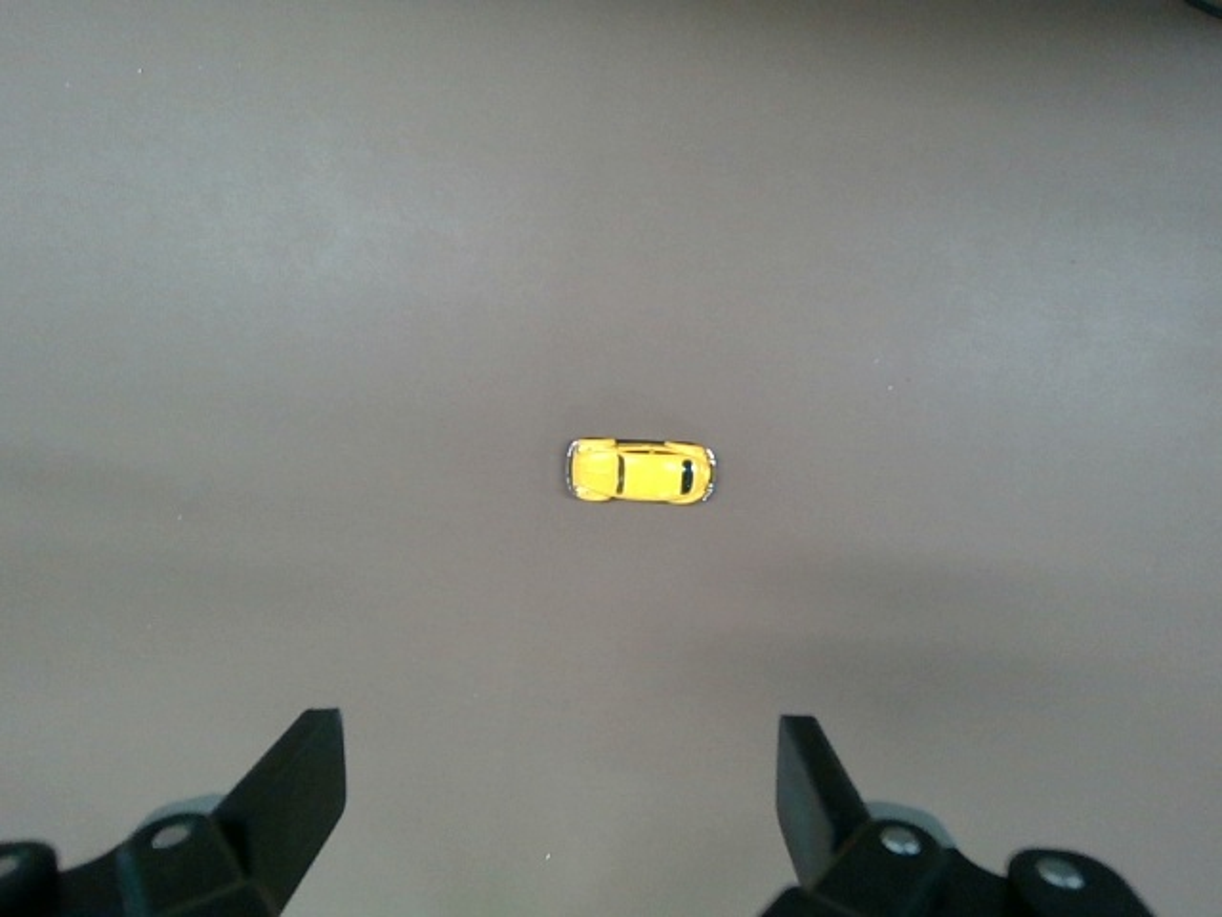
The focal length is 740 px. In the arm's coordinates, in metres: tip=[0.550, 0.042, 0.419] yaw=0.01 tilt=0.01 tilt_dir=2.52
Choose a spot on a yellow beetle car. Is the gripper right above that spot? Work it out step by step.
Yellow beetle car: pixel (604, 469)
Where the gripper would land: (601, 484)
Gap right in the picture ≈ 0.002 m
Gap up in the picture ≈ 0.012 m
Picture right, in the arm's axes = (cos(yaw), sin(yaw)) = (cos(0.01), sin(0.01)) = (1.000, 0.010)
Picture up, in the arm's axes = (-sin(yaw), cos(yaw)) = (-0.010, 1.000)
Move = gap right · picture right + gap up · picture up = 0.002 · (1.000, 0.010) + 0.012 · (-0.010, 1.000) = (0.002, 0.012) m
Goal = tip + move = (0.550, 0.042) + (0.002, 0.012) = (0.552, 0.054) m
Length of the move = √(0.002² + 0.012²) = 0.012 m
Lined up (within 0.02 m)? 0.012 < 0.02, so yes
